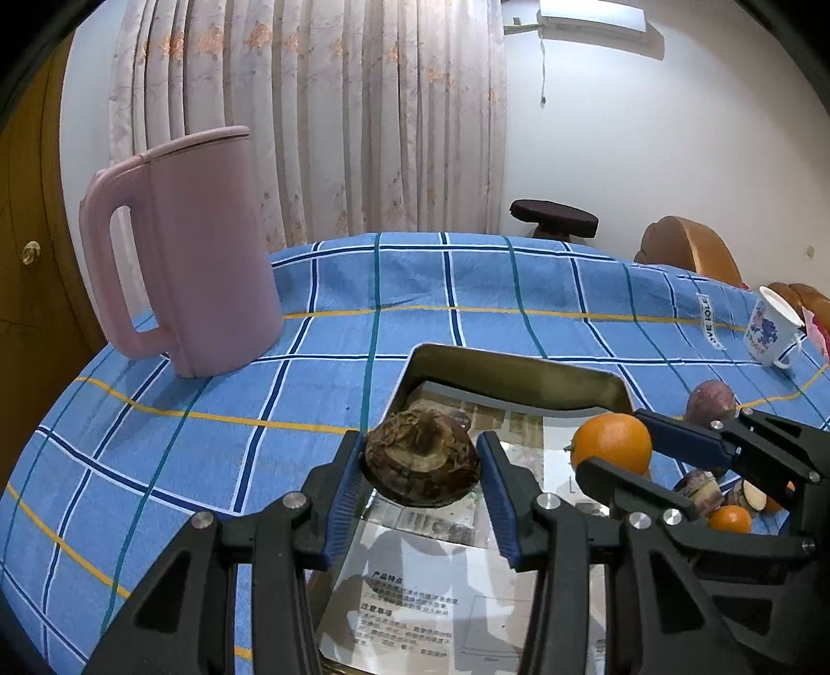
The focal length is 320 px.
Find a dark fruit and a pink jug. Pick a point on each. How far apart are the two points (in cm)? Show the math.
Dark fruit: at (419, 458), depth ≈ 10.0 cm
Pink jug: at (188, 193), depth ≈ 16.9 cm
Difference across the image ≈ 23.3 cm
Depth difference = 16.9 - 10.0 = 6.9 cm
Distance = √(difference across the image² + depth difference²) = √(23.3² + 6.9²) = 24.3 cm
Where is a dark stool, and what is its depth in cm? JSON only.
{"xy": [560, 221], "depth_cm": 175.6}
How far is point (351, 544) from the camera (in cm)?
14.4
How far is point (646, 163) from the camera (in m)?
1.608
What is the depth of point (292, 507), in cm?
7.3
